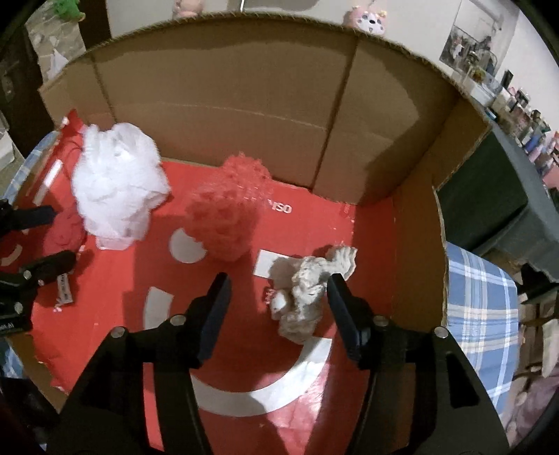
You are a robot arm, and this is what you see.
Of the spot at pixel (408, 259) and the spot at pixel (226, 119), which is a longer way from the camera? the spot at pixel (226, 119)
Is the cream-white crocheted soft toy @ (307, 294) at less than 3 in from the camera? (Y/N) N
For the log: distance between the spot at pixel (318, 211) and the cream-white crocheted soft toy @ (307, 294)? 3.5 in
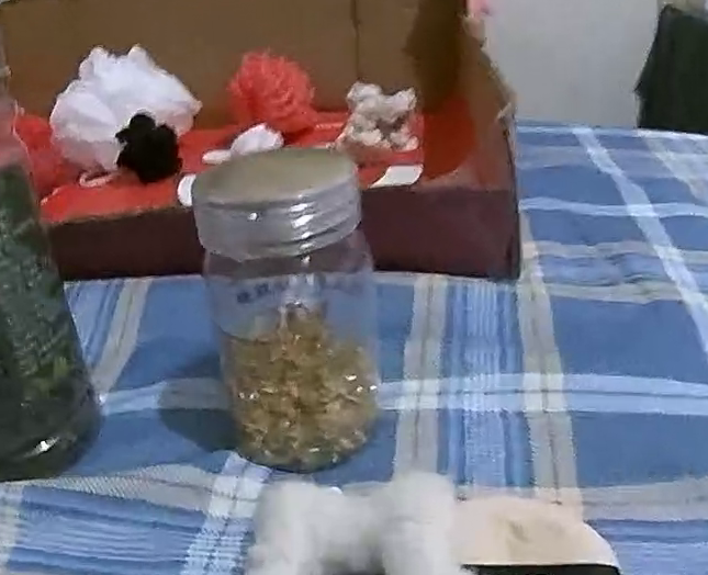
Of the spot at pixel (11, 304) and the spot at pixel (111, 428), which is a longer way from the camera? the spot at pixel (111, 428)
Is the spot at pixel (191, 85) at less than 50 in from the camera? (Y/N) Y
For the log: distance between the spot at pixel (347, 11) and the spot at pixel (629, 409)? 14.5 in
